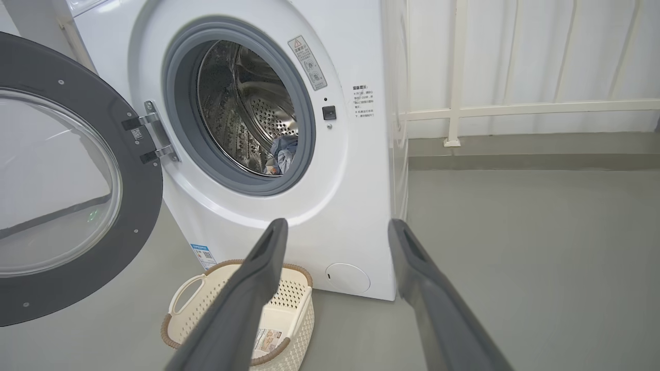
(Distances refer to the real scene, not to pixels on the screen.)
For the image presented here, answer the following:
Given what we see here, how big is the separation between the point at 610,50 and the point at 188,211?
1510 millimetres

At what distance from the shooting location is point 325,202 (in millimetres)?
489

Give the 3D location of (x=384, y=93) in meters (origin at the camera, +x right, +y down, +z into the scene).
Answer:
(0.079, -0.128, 0.358)

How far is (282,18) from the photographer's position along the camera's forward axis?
35.9 centimetres

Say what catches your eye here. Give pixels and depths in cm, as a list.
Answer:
- white railing [515, 108]: 104.1 cm

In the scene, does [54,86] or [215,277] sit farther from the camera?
[215,277]

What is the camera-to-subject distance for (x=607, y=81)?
91.3cm

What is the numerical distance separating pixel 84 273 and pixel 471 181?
1193mm

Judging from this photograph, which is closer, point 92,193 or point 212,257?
point 92,193

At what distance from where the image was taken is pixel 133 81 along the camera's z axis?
1.598 ft

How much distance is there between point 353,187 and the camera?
0.450m

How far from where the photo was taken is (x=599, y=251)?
0.618m

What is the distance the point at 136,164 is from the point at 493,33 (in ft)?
4.006

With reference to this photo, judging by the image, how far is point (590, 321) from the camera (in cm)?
47.6

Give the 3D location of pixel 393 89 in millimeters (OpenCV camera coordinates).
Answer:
(100, -145, 394)

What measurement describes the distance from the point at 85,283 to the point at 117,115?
31.6 cm

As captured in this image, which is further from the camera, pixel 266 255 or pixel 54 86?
pixel 54 86

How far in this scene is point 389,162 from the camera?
41.0 centimetres
